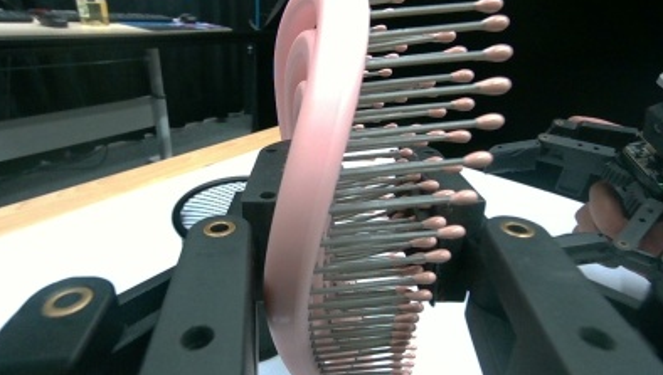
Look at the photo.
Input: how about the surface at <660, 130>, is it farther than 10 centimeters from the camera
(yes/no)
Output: Yes.
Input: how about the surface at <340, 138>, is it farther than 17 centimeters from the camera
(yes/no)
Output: No.
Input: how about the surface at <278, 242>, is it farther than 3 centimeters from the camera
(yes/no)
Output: Yes.
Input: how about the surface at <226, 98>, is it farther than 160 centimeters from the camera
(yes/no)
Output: Yes.
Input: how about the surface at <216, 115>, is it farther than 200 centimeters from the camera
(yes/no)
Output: Yes.
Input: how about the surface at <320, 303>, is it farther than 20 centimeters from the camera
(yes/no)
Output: No.
